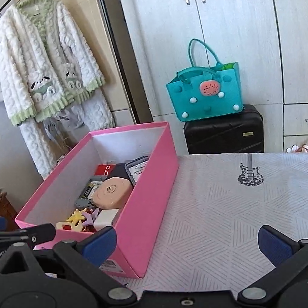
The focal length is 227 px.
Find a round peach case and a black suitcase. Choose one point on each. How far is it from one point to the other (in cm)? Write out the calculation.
Round peach case: pixel (111, 193), depth ≈ 40.3 cm
Black suitcase: pixel (224, 132), depth ≈ 96.6 cm
Gap in the image plane ≈ 37.9 cm
Depth gap = 96.6 - 40.3 = 56.3 cm
Straight-line distance = sqrt(gap in the image plane^2 + depth gap^2) = sqrt(37.9^2 + 56.3^2) = 67.9 cm
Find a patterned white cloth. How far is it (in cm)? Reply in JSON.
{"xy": [250, 210], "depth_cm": 37.5}
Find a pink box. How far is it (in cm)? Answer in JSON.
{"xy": [146, 191], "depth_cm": 32.9}
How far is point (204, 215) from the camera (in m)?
0.385
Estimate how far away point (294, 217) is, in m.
0.338
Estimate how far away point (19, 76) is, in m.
0.723
